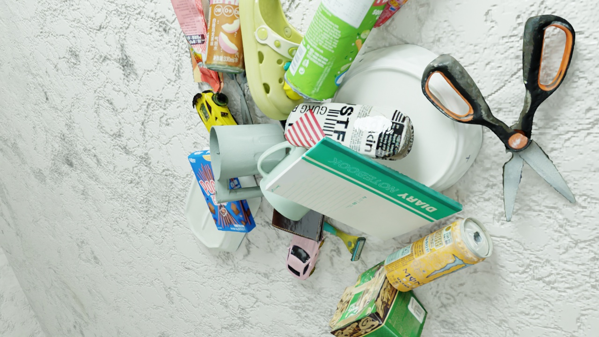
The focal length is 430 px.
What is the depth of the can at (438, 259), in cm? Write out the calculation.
Opposite edges: (386, 276), (487, 233)
True size ≈ 15.0 cm
Size in the image = √((487 − 386)² + (276 − 233)²) = 110 px
Depth = focal length × true size / size in the image = 430 × 15.0 / 110 = 58.6 cm
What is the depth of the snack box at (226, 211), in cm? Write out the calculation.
Opposite edges: (204, 150), (240, 232)
True size ≈ 16.1 cm
Size in the image = √((240 − 204)² + (232 − 150)²) = 90 px
Depth = focal length × true size / size in the image = 430 × 16.1 / 90 = 76.9 cm
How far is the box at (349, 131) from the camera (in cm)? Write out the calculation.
Opposite edges: (285, 120), (413, 138)
True size ≈ 16.3 cm
Size in the image = √((413 − 285)² + (138 − 120)²) = 129 px
Depth = focal length × true size / size in the image = 430 × 16.3 / 129 = 54.3 cm
